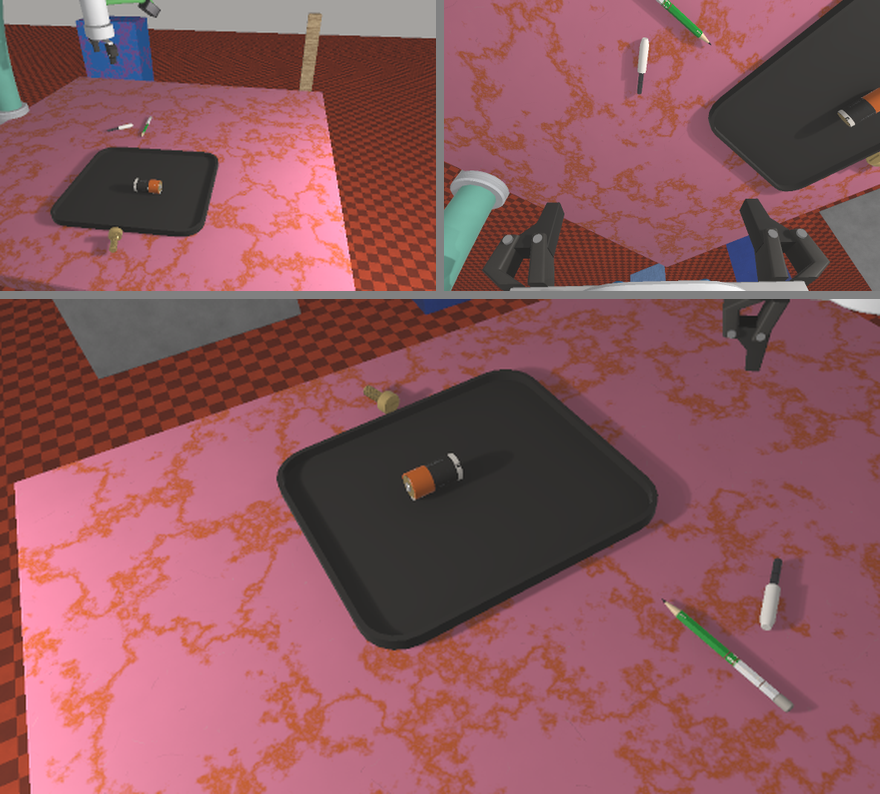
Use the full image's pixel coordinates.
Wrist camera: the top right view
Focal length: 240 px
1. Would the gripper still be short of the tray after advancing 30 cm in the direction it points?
No.
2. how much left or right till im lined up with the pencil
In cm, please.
Right: 4.0 cm.
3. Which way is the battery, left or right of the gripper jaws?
Right.
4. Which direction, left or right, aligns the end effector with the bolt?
Right.
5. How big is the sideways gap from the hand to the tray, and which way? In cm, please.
Right: 22.2 cm.
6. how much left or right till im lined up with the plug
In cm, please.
Left: 0.1 cm.
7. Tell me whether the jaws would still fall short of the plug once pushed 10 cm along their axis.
Yes.
